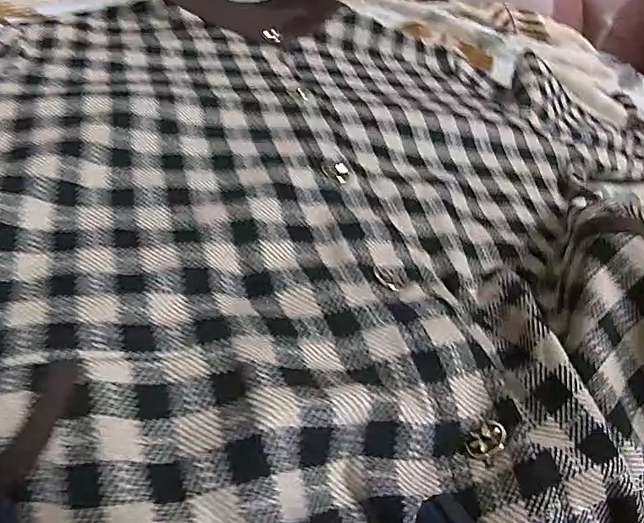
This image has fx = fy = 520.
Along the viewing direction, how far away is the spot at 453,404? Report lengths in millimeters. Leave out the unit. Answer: 178
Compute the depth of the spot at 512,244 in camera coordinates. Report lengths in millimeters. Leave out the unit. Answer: 286
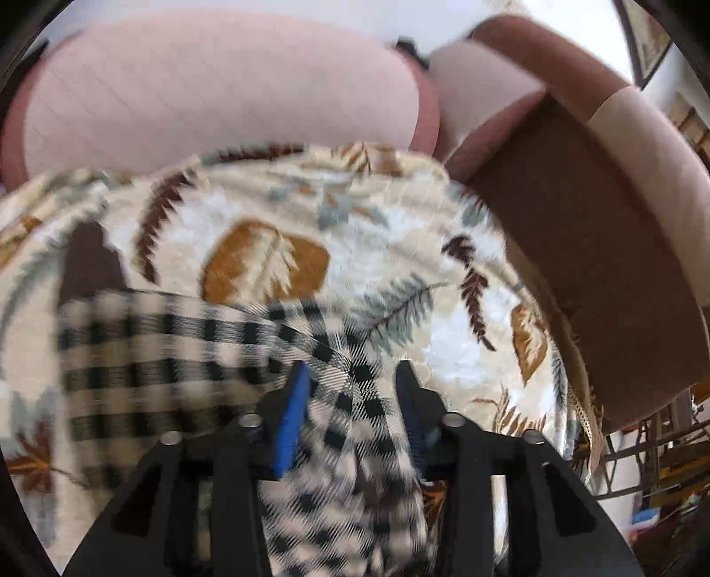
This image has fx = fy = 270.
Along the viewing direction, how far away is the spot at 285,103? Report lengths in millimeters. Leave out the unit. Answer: 290
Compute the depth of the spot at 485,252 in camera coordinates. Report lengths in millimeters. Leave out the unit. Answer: 404
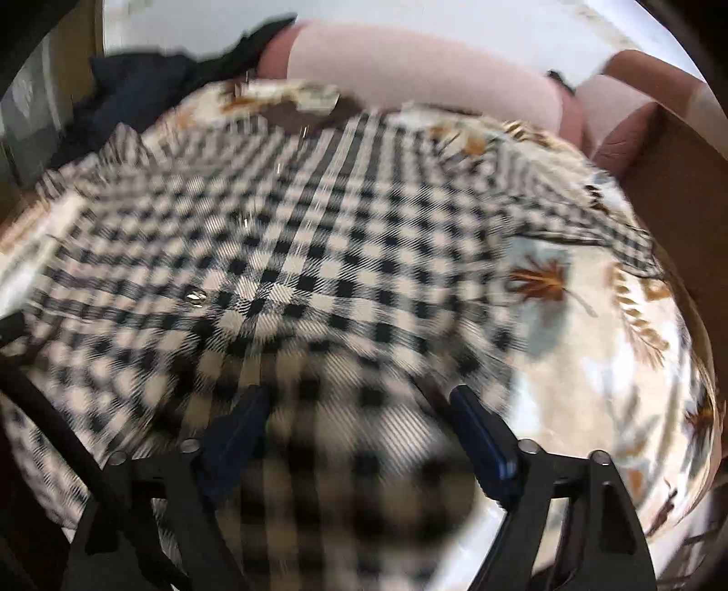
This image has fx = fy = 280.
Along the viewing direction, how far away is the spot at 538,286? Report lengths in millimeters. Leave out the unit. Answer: 212
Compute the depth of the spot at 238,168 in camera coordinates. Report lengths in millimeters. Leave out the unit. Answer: 247
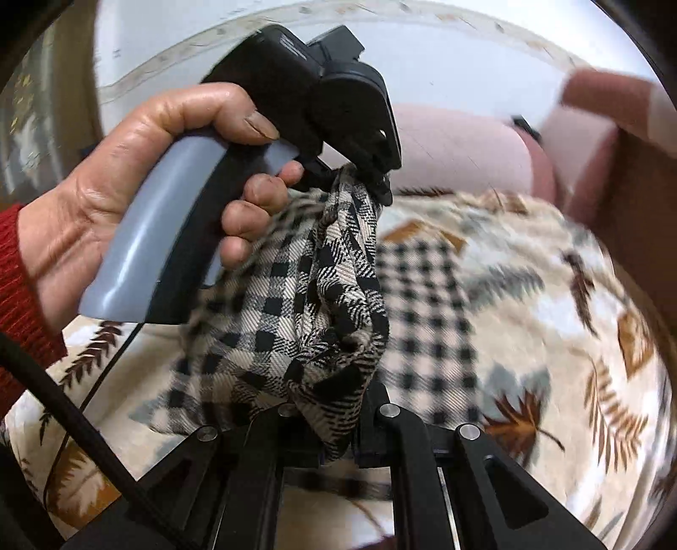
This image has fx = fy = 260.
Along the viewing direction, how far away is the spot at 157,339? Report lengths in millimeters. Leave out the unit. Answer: 247
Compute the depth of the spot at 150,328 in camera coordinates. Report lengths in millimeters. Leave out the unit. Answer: 262
